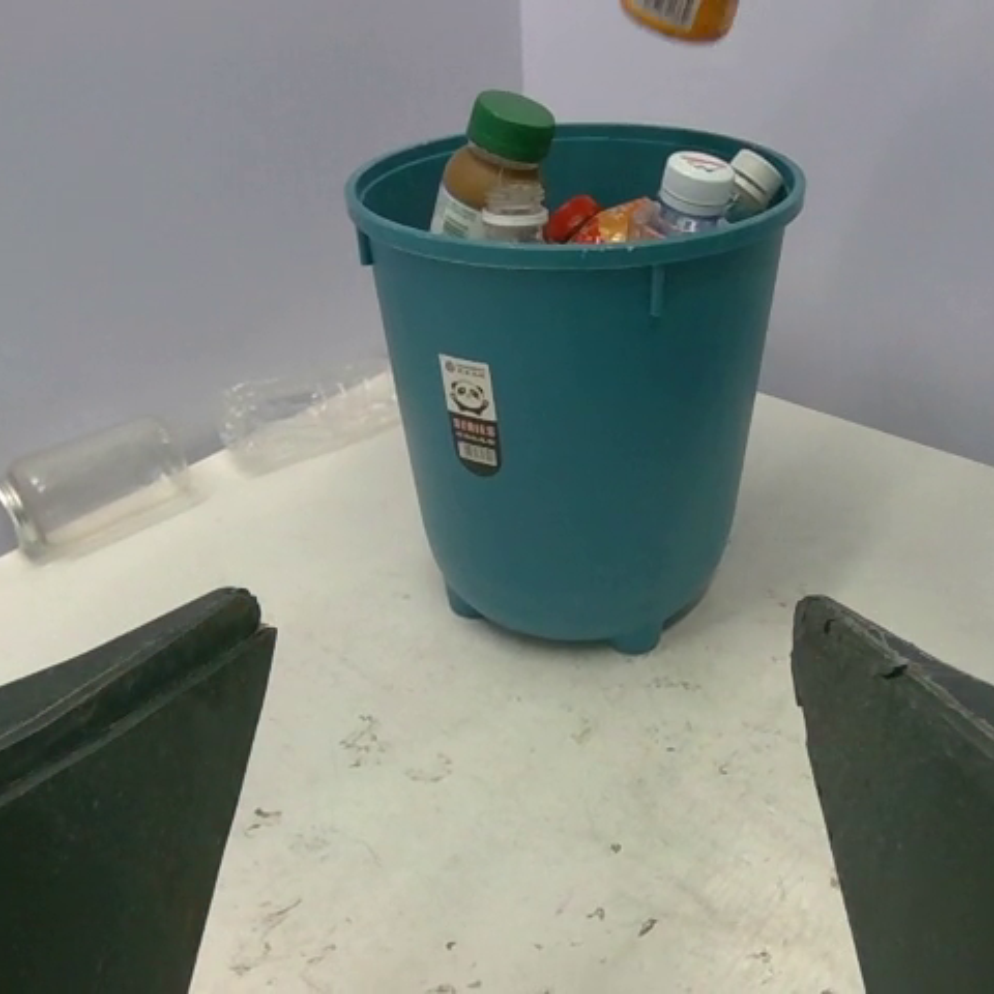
Operator: how far left or right do the fingers have to go to be in line with the bin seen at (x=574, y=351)
Report lengths in millimeters. No need to be exact.
Robot: The left-right offset of the bin with respect to the end effector is 12 millimetres to the right.
Operator: How far is it, along the gripper's heading, from the fingertips to the bin (millimeters)? No need to be exact.
Robot: The bin lies ahead of the gripper tips, along the gripper axis, by 229 millimetres.
Operator: In which direction and by how much should the end effector translate sideways to align with the red cap (millimeters)? No need to be exact.
Robot: I need to move sideways to line up with the red cap, and the move is 15 millimetres to the right.
Operator: Would moving the gripper 200 millimetres in its pointing direction leave it still before the red cap?
Robot: yes
